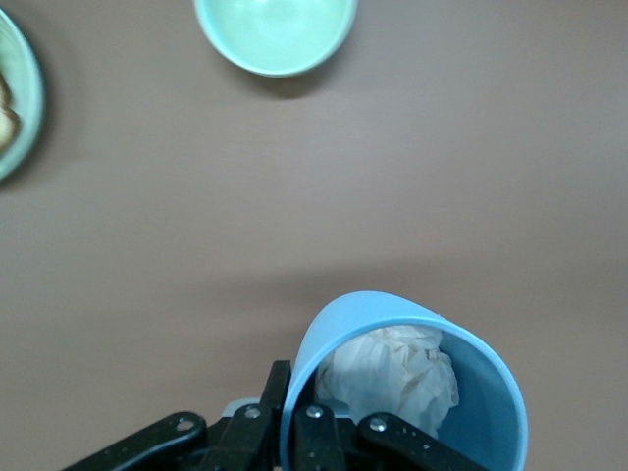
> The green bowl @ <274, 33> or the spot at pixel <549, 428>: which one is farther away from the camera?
It would be the spot at pixel <549, 428>.
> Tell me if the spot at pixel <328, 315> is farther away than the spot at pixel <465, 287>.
no
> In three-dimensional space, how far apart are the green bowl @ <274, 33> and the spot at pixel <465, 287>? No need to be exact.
I'd say 32 centimeters.
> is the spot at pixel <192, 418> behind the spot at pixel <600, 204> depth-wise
no
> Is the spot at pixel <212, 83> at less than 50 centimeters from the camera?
yes
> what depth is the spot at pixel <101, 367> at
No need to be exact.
41 centimeters from the camera.
